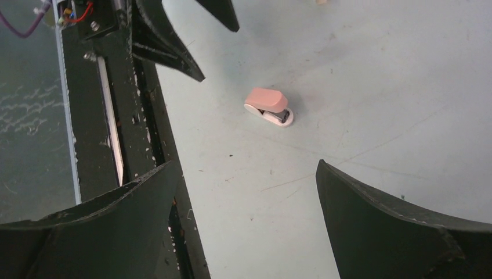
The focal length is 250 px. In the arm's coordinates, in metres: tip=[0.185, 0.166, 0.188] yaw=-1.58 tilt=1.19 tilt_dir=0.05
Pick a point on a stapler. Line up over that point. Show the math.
Stapler: pixel (265, 103)
Spot straight below the gripper: (268, 192)
Offset right in the picture ≈ 0.003 m
Offset up in the picture ≈ 0.101 m
Picture right, in the arm's axes = (cos(yaw), sin(yaw)) = (cos(-1.58), sin(-1.58)) = (-0.009, -1.000)
Picture up, in the arm's axes = (-sin(yaw), cos(yaw)) = (1.000, -0.009)
Move = offset right × picture right + offset up × picture up = 0.003 × (-0.009, -1.000) + 0.101 × (1.000, -0.009) = (0.101, -0.004) m
New position = tip + move = (0.185, 0.166) + (0.101, -0.004) = (0.286, 0.162) m
Length of the move = √(0.101² + (-0.004)²) = 0.101 m
Lined up before moving (within 0.02 m)? 0.101 ≥ 0.02, so no
